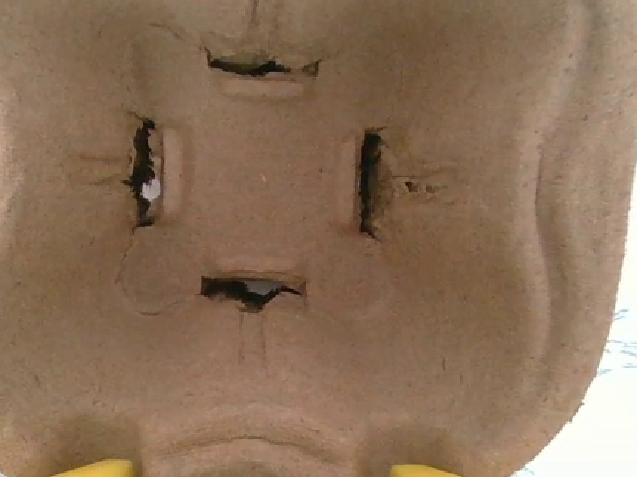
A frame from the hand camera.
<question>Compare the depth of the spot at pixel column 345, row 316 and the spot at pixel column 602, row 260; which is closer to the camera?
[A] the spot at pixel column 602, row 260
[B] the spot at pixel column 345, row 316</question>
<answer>A</answer>
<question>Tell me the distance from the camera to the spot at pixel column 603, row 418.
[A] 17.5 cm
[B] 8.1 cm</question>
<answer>A</answer>
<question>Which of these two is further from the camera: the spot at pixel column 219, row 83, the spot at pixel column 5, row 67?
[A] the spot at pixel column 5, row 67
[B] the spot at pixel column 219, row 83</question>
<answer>B</answer>
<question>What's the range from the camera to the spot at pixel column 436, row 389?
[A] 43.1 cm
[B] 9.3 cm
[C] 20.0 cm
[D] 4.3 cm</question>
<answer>B</answer>
